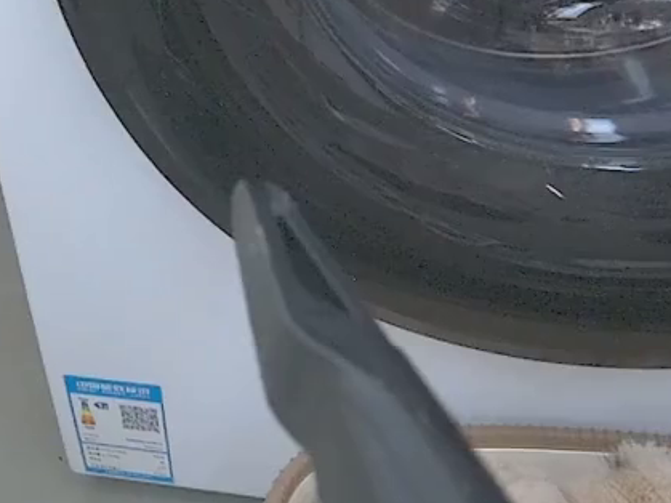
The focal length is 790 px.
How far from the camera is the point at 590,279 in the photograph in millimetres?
424

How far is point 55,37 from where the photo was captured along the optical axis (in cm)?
35.5

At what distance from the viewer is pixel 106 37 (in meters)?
0.33

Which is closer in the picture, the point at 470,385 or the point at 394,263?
the point at 394,263

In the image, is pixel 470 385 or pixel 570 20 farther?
pixel 470 385

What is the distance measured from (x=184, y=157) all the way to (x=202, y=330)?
148 mm

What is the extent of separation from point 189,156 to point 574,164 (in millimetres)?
183

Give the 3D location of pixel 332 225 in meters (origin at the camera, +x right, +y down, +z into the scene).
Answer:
(-0.003, -0.013, 0.399)

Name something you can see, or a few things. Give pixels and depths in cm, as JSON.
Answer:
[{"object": "door", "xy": [197, 5], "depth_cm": 33.1}]

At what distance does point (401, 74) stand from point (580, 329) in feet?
0.49

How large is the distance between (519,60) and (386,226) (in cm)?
10.4

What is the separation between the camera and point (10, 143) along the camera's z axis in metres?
0.40

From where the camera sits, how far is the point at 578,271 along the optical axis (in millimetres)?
423

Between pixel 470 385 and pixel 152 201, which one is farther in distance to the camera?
pixel 470 385

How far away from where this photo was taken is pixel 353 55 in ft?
1.27

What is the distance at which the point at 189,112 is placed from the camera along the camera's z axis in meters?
0.36

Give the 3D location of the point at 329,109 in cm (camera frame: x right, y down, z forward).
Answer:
(-0.3, -6.7, 38.3)

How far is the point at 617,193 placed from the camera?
0.42m
